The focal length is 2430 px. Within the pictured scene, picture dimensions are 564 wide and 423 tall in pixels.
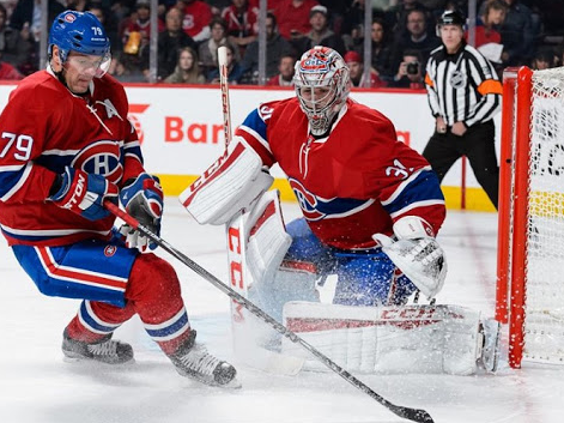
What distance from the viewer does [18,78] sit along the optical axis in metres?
14.5

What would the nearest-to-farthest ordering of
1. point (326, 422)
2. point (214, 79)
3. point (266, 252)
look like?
point (326, 422), point (266, 252), point (214, 79)

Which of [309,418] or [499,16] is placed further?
[499,16]

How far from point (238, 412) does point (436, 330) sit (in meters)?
0.87

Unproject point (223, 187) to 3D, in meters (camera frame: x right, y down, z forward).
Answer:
(-0.16, -0.06, 6.55)

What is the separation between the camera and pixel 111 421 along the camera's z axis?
17.6ft

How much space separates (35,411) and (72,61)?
2.97ft

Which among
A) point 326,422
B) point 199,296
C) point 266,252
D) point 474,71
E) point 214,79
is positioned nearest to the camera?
point 326,422

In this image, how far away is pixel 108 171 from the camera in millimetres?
6194

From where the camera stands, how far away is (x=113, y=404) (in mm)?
5651

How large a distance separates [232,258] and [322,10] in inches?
295

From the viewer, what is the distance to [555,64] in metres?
13.1

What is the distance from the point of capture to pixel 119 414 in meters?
5.49

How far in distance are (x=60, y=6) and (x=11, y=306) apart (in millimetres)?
6732

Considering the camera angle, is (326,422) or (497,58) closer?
(326,422)

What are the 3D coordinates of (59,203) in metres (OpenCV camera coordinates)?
(-0.53, -0.02, 5.81)

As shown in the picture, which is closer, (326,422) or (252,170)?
(326,422)

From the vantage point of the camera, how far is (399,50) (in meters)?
13.6

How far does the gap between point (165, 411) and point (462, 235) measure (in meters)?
6.02

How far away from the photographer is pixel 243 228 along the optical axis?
650cm

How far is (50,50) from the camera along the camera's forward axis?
599 centimetres

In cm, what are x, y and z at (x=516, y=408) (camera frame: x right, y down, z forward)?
(55, 46, 571)

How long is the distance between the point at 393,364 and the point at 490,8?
7.27 meters
